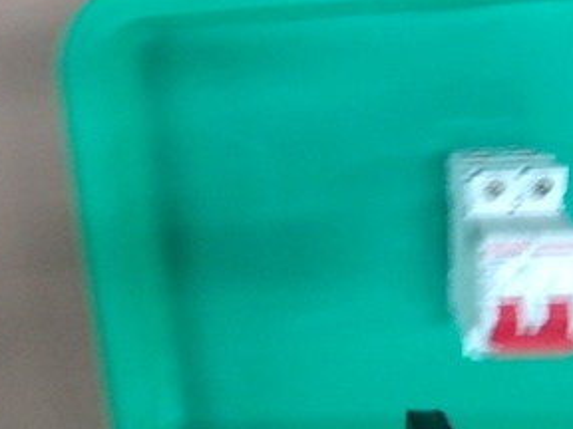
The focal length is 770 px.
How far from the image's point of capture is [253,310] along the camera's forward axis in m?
0.365

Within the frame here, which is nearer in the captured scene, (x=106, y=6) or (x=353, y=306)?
(x=106, y=6)

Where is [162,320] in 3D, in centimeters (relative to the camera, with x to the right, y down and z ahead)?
(-5.9, 5.0, 36.5)

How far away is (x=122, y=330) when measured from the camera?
1.126 ft

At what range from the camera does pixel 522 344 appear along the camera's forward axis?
11.60 inches

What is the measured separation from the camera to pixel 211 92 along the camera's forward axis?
328mm

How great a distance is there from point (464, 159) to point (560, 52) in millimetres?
59

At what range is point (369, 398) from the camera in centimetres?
37.8

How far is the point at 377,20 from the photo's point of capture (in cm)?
31.6

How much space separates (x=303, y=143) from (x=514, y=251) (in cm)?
10.1

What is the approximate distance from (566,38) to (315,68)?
103 millimetres

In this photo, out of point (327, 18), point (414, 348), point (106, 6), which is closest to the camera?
point (106, 6)

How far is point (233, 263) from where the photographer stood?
0.357 metres

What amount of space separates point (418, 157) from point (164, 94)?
0.373 feet

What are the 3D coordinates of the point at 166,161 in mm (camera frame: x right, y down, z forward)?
(-54, -24, 340)

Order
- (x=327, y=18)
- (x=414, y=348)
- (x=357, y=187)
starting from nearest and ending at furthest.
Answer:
(x=327, y=18) → (x=357, y=187) → (x=414, y=348)

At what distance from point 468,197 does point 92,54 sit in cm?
15.7

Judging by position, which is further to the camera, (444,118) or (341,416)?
(341,416)

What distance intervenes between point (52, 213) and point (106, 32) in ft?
0.323

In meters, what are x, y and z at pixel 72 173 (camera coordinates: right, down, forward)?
(-0.090, -0.017, 0.316)

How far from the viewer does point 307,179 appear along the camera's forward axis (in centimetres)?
34.2

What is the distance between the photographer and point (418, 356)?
1.214 feet

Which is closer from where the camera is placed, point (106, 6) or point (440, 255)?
point (106, 6)
